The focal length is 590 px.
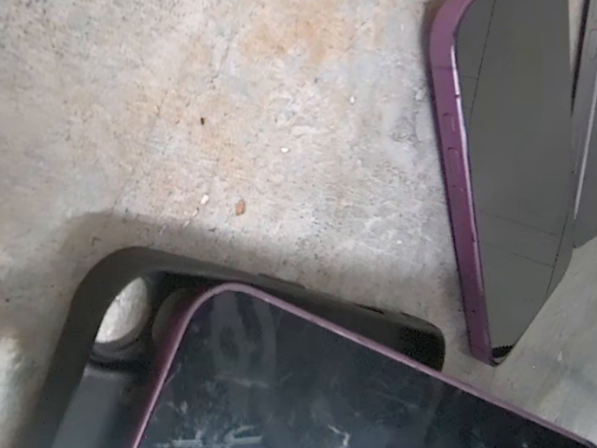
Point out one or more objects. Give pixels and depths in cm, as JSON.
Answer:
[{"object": "dark phone case", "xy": [58, 417], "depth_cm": 11.1}]

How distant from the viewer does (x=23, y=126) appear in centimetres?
9.8

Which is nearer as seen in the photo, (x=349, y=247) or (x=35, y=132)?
(x=35, y=132)

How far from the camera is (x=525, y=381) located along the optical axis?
1.034 feet

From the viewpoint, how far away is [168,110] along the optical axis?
122 millimetres

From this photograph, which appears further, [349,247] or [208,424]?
[349,247]

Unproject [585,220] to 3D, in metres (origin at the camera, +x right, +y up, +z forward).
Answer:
(0.119, 0.004, 0.299)

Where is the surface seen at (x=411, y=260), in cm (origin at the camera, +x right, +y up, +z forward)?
(3.4, -1.0, 21.3)

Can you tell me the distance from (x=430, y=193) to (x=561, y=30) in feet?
0.24

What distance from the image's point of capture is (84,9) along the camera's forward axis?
0.10m

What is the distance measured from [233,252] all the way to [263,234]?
0.035 feet

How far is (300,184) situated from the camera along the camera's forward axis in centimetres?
16.1

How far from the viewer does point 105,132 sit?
0.364ft

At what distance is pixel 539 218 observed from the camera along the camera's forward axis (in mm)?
259

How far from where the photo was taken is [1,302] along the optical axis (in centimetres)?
10.3

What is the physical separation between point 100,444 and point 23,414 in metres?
0.02

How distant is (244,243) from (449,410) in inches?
2.67
